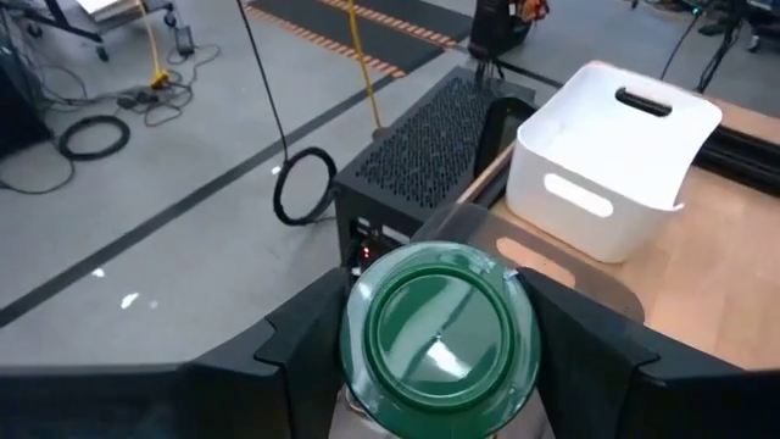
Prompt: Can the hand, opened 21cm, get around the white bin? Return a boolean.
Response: True

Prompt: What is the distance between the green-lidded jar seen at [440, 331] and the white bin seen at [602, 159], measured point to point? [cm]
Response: 43.5cm.

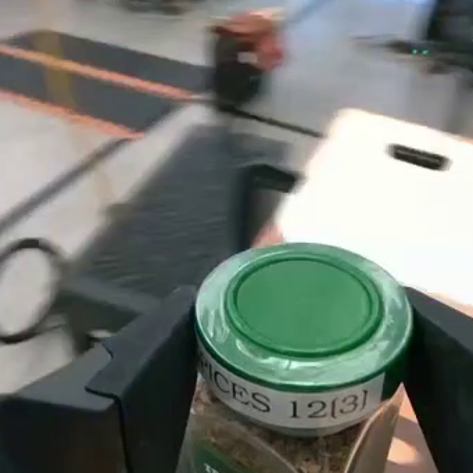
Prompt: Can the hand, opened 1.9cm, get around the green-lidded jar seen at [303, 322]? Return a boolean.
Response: False

